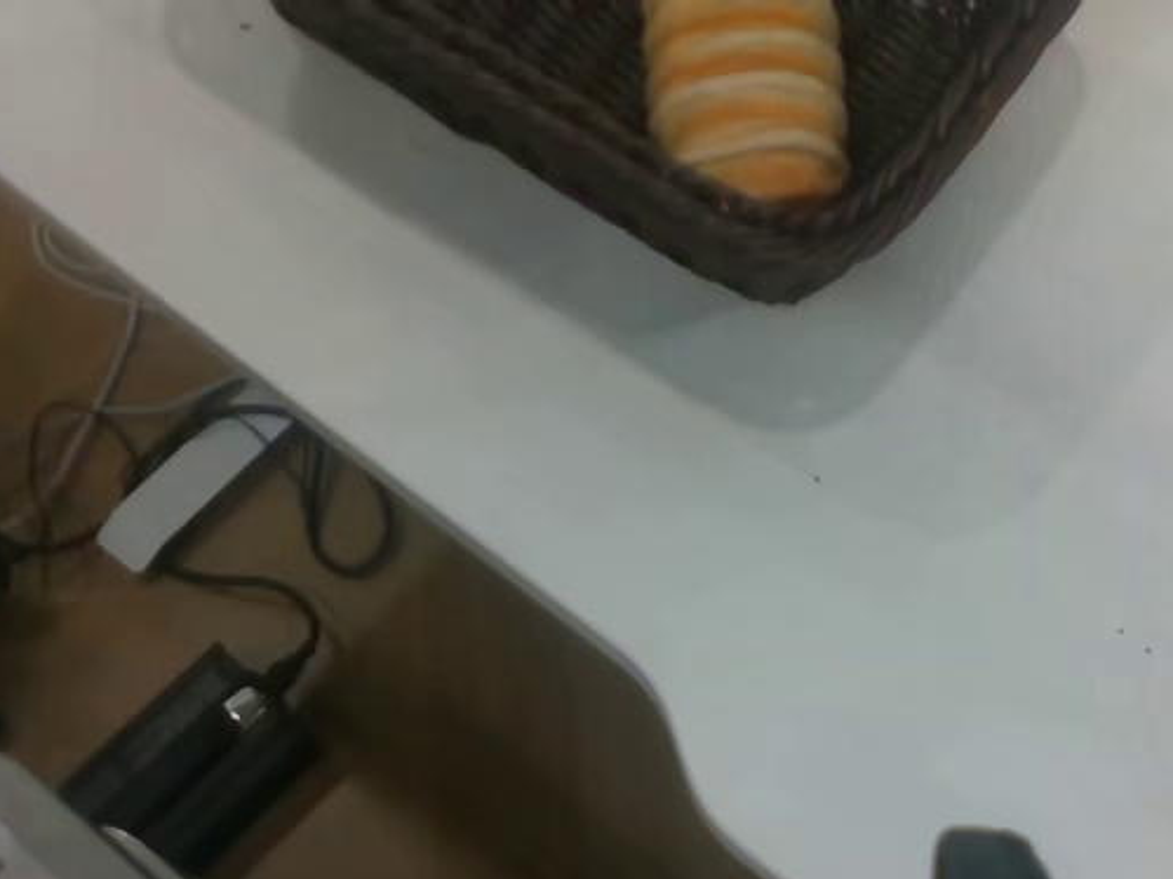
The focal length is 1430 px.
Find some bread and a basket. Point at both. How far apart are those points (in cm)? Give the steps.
Bread: pixel (746, 71), depth ≈ 43.9 cm
Basket: pixel (537, 81), depth ≈ 41.2 cm
Difference in the image plane ≈ 6.2 cm
Depth difference = 43.9 - 41.2 = 2.7 cm
Distance = √(difference in the image plane² + depth difference²) = √(6.2² + 2.7²) = 6.8 cm
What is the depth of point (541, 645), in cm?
126.1
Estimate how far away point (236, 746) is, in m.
1.190
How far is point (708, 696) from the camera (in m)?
0.434
